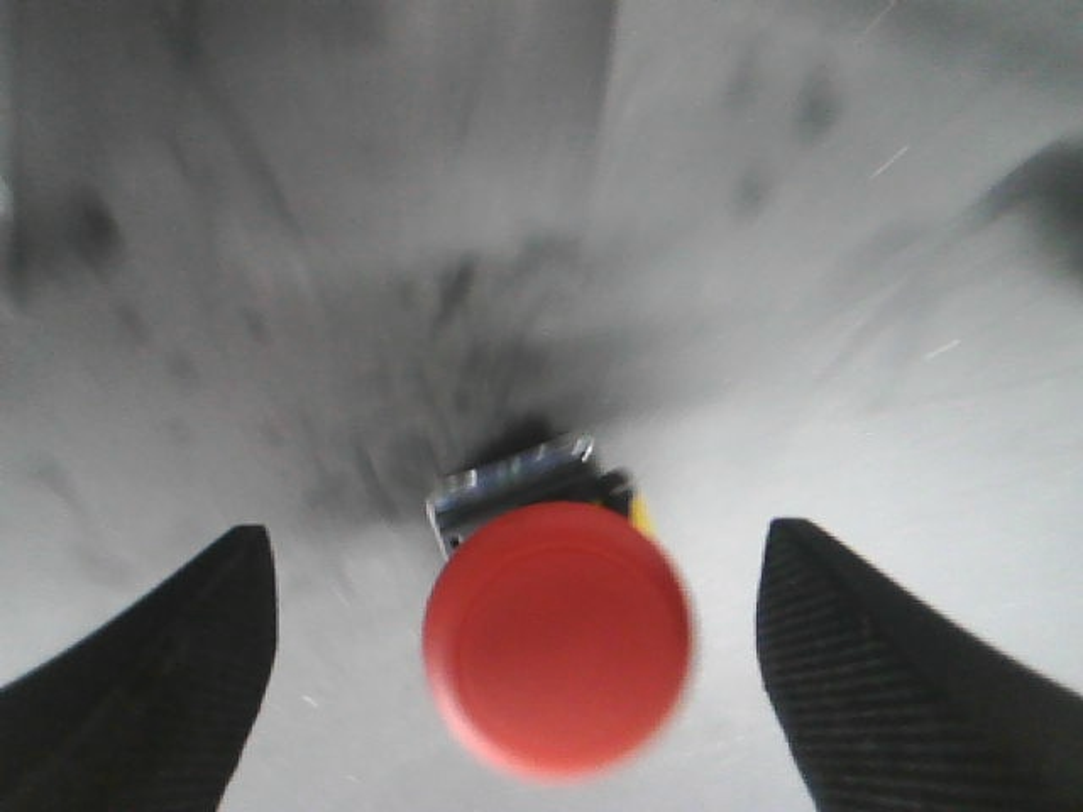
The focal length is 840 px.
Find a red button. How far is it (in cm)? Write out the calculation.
Location: (559, 626)
Opposite edges: (459, 738), (654, 543)
Apparent span = √((654 − 459)² + (738 − 543)²) = 276 px
Actual span ≈ 3.7 cm
Depth = focal length × actual span / apparent span = 840 × 3.7 / 276 = 11.3 cm
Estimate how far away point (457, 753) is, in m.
0.195
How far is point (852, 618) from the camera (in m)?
0.093
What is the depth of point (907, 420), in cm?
19.2
